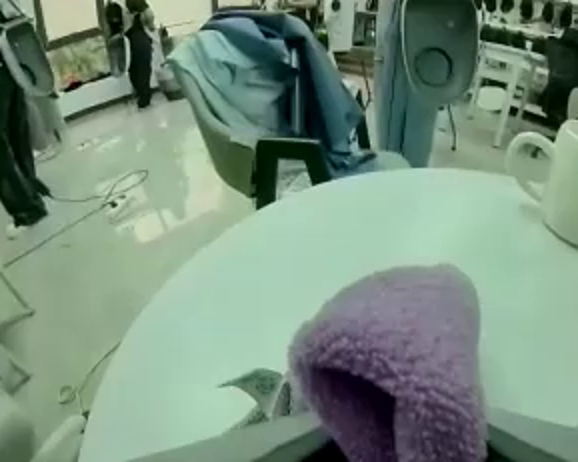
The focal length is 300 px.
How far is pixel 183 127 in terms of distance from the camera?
2.877 m

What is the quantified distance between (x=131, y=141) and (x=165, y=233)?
1.672 meters

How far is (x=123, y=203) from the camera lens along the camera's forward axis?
1.830 metres

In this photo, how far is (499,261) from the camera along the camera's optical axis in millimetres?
182

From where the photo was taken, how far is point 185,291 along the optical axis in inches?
8.13

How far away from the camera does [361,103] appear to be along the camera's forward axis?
865mm

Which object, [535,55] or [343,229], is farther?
[535,55]

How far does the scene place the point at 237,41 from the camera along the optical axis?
681mm

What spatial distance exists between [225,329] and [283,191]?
1.532ft

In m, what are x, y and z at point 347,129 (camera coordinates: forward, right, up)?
(0.806, 0.147, 0.282)

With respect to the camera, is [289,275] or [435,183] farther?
[435,183]

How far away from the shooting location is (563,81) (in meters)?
1.576

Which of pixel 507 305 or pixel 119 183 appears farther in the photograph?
pixel 119 183

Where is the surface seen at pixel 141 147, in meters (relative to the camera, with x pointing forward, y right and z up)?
(2.557, -1.246, 0.688)

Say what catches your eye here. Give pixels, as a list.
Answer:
- cloth [405,425]

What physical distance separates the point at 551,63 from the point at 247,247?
291.3 centimetres

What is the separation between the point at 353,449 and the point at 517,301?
156 mm

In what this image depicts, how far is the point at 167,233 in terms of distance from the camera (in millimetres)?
1524
